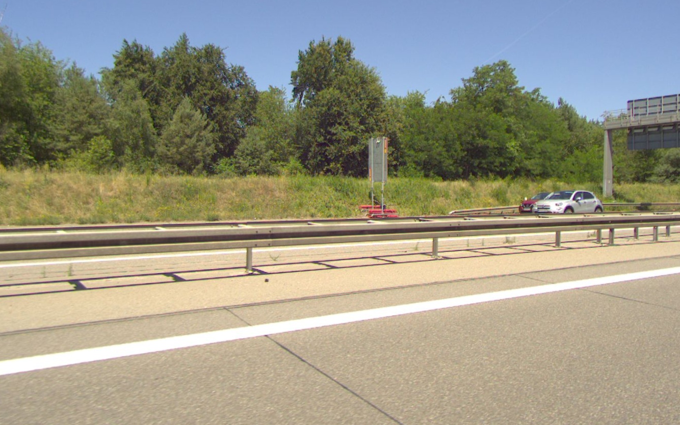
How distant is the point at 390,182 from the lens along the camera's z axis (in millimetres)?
36764

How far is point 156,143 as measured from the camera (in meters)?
47.5

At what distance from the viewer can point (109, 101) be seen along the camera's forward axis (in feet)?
155

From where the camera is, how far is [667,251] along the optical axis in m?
11.0

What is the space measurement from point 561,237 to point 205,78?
5108 cm

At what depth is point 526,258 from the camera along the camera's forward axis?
9.48m

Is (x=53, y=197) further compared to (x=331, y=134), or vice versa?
(x=331, y=134)

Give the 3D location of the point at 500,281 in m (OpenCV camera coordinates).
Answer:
(2.29, 0.94, 7.43)

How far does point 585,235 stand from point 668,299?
7770 millimetres

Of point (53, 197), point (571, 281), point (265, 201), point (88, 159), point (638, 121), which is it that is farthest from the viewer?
point (638, 121)

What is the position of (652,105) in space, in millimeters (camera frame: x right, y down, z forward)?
(27822, -9270, 46241)

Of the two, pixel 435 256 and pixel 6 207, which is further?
pixel 6 207

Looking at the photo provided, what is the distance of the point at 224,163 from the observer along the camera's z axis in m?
53.4

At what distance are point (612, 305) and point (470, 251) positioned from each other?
4151 millimetres

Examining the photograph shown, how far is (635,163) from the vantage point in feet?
264

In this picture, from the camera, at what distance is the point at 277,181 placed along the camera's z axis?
104 feet

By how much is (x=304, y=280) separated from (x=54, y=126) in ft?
149

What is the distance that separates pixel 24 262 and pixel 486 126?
46511mm

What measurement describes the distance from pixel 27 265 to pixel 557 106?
74004 millimetres

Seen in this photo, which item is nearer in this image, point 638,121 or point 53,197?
point 53,197

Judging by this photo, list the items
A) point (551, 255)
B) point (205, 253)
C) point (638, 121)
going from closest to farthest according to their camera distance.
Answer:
point (205, 253)
point (551, 255)
point (638, 121)

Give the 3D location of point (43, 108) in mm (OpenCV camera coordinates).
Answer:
(-27098, -9067, 43701)

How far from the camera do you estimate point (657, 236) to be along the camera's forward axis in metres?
13.9
